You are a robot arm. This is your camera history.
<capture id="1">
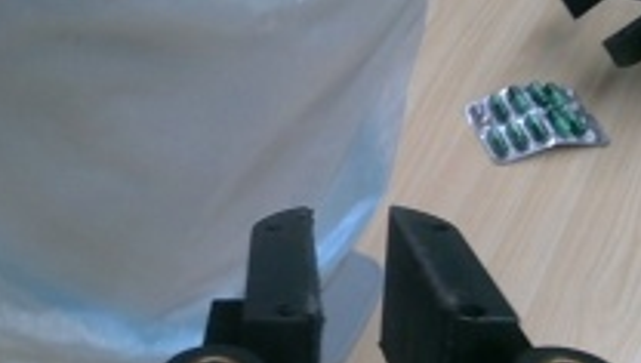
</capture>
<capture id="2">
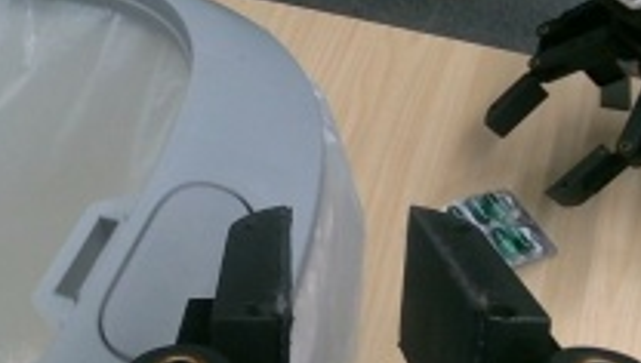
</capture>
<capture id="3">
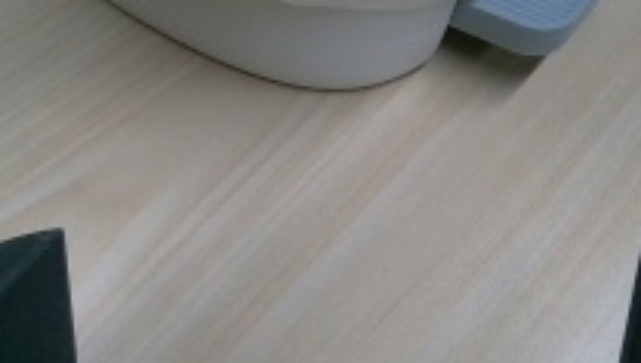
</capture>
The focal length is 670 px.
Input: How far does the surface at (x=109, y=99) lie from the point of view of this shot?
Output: 21.1 cm
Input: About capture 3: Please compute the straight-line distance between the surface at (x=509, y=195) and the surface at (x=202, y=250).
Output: 9.2 cm
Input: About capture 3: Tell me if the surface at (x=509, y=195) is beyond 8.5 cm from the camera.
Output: Yes
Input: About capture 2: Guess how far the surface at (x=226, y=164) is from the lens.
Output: 14.5 cm
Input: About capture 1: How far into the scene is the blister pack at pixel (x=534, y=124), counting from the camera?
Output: 43.0 cm
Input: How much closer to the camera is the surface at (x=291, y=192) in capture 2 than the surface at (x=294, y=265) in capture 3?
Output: 4.0 cm
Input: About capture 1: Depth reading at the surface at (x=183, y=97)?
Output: 15.8 cm
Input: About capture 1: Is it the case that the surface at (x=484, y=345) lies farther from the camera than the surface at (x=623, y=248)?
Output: No
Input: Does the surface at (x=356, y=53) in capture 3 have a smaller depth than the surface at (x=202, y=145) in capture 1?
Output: No
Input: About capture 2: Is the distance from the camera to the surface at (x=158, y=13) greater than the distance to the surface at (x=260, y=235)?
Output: Yes
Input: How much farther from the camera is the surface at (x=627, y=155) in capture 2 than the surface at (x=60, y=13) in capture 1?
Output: 22.6 cm
